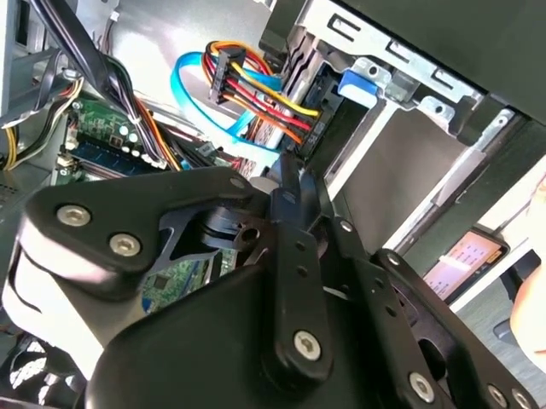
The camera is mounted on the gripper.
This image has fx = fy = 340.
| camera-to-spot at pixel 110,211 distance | 3.0 inches |
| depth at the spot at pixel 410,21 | 4.6 inches |
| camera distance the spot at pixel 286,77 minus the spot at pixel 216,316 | 5.5 inches |
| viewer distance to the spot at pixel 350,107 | 6.1 inches |
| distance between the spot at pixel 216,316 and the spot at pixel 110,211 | 1.3 inches |
